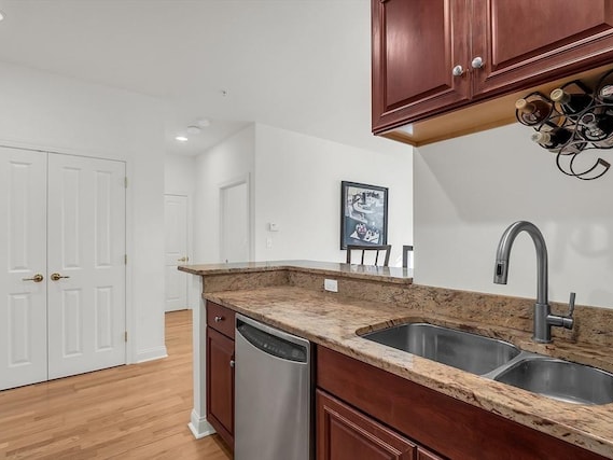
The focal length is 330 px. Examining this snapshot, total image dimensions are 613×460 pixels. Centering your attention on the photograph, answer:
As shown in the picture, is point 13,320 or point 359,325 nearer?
point 359,325

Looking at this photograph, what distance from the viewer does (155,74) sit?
2931mm

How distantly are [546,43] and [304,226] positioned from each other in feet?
12.3

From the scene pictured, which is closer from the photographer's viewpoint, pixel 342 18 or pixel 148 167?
pixel 342 18

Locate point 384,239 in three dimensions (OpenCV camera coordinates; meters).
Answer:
(1.28, 0.16, 5.51)

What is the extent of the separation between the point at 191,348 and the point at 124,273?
112cm

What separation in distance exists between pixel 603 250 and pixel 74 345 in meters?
3.71

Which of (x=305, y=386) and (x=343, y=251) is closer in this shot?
(x=305, y=386)

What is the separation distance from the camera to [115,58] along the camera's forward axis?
8.72 feet

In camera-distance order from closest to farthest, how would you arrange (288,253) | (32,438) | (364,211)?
(32,438), (288,253), (364,211)

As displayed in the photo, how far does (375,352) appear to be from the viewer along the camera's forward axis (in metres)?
1.01

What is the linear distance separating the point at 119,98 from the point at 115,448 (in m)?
2.93

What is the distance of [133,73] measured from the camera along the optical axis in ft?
9.54

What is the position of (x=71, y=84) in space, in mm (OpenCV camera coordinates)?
(-2105, -1304, 3003)

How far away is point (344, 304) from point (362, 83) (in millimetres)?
2216

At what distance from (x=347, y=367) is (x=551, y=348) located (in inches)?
25.3

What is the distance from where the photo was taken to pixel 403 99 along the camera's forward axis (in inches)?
50.3

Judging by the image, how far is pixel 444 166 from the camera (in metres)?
1.51

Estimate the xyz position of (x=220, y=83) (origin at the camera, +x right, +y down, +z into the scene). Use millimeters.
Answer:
(-796, -1355, 3090)

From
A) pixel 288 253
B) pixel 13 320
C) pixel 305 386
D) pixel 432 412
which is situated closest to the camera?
pixel 432 412

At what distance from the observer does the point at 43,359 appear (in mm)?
2849

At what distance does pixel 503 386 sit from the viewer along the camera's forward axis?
0.79 metres

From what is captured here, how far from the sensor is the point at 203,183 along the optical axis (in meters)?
5.45
